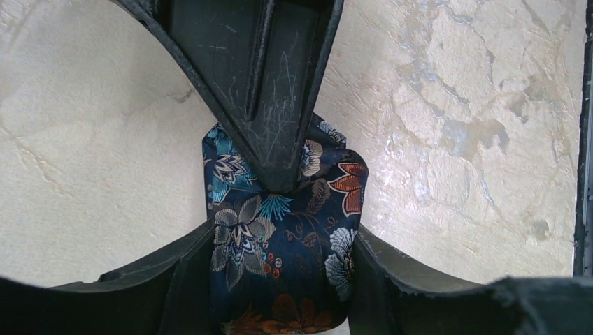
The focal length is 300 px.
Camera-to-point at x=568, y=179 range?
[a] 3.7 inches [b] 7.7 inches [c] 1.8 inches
[b] 7.7 inches

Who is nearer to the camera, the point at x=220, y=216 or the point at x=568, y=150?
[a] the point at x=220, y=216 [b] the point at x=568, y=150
[a] the point at x=220, y=216

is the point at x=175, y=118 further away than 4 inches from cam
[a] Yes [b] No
[a] Yes

